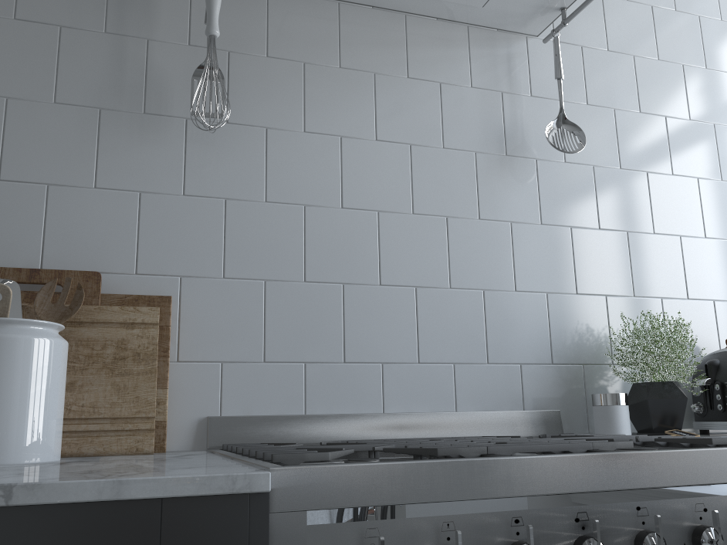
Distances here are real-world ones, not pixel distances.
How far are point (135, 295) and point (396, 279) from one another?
1.78 feet

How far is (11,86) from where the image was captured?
4.31ft

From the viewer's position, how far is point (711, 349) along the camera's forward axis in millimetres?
1734

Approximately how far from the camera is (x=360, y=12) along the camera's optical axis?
160cm

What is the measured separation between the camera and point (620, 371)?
60.7 inches

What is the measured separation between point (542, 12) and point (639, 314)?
77 cm

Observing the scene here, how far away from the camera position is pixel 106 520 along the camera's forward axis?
0.66 m

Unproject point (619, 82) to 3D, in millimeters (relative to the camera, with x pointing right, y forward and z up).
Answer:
(680, 1820, 506)

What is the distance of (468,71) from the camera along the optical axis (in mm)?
1669

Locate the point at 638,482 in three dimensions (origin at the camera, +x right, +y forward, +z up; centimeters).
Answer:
(35, 88, -27)

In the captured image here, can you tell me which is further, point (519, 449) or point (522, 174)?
point (522, 174)

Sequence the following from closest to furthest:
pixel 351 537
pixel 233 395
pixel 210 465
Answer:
pixel 351 537 < pixel 210 465 < pixel 233 395

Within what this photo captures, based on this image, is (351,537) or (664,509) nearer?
(351,537)

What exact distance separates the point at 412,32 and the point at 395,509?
1.22 m

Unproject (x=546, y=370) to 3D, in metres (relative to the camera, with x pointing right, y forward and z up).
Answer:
(0.42, 1.57, -0.22)

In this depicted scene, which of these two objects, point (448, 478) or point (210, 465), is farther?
point (210, 465)

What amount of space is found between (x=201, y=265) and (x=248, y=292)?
0.35 ft

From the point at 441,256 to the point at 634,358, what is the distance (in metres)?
0.51

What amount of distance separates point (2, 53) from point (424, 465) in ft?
3.73

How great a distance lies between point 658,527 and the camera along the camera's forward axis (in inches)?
33.1

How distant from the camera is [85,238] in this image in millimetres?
1300

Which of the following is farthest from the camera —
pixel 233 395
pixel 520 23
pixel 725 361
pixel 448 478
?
pixel 520 23

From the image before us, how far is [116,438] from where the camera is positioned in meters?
1.16
